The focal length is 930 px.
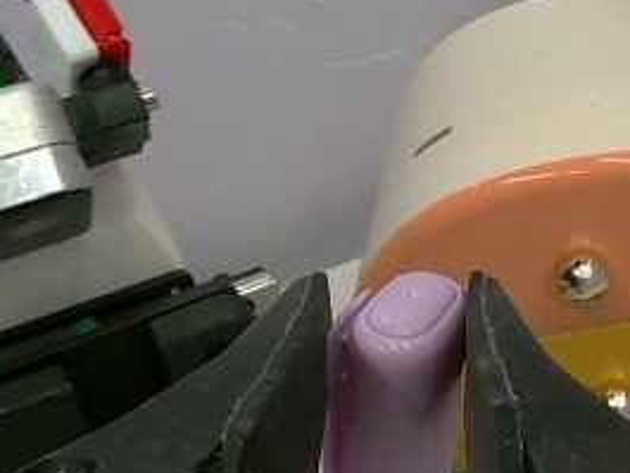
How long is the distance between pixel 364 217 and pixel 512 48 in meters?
0.385

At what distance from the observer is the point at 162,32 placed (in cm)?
69.9

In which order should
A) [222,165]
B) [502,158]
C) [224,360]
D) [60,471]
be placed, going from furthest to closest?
[222,165] > [502,158] > [224,360] > [60,471]

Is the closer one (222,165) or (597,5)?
(597,5)

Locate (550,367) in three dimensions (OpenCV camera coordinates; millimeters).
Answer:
(27, 15, 103)

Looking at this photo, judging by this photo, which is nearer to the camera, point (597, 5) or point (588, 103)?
point (588, 103)

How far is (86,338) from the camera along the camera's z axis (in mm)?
209

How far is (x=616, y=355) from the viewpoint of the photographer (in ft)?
1.262

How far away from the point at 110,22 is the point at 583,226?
21.6cm

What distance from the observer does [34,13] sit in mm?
200

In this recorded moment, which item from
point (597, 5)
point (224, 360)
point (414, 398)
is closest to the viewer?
point (224, 360)

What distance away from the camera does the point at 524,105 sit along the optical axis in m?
0.388

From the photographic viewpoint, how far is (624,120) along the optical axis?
1.166 feet

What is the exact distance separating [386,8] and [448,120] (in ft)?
1.034

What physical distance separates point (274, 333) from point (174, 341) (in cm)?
9.1

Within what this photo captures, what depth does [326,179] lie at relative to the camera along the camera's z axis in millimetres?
784

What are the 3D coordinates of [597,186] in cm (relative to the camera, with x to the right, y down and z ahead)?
(10.6, -1.9, 34.0)

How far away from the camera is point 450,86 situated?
444 millimetres

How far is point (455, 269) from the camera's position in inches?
14.70

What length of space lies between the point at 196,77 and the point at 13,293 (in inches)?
20.78

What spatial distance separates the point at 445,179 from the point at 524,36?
0.107 meters

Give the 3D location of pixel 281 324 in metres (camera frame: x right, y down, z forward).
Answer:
(-0.004, 0.011, 0.122)

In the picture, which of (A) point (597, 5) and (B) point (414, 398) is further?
(A) point (597, 5)
